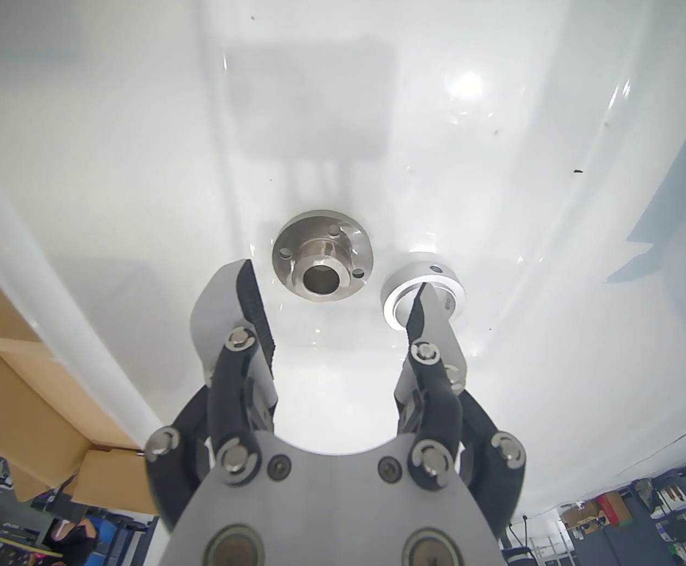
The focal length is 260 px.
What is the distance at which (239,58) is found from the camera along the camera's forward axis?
0.321ft

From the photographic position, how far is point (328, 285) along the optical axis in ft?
0.453

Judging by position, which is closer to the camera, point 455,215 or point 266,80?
point 266,80

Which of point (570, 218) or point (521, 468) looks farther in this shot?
point (570, 218)

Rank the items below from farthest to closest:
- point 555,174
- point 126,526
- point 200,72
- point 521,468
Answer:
1. point 126,526
2. point 555,174
3. point 200,72
4. point 521,468

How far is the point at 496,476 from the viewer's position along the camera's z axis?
63mm

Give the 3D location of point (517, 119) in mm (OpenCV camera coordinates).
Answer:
(77, -72, 113)

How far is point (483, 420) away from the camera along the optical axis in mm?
76

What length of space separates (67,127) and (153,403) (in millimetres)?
246

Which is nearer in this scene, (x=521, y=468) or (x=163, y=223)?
(x=521, y=468)

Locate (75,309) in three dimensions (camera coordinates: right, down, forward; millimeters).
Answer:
(-195, 19, 173)

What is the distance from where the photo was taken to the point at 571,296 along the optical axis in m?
0.172

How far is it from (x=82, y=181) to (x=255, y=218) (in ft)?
0.299

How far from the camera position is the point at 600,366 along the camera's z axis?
0.752ft

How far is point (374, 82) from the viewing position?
105mm

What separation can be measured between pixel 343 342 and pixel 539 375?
179 millimetres

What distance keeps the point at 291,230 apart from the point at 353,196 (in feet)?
0.117

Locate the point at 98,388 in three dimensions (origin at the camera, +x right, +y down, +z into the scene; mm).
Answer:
(-239, 103, 232)

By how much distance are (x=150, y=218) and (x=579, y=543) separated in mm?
5576

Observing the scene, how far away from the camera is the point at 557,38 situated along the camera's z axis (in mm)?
95

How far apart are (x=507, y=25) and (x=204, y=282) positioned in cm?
19.3

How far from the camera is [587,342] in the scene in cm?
20.5

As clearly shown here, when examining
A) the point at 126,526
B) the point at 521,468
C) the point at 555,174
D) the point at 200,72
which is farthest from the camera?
the point at 126,526
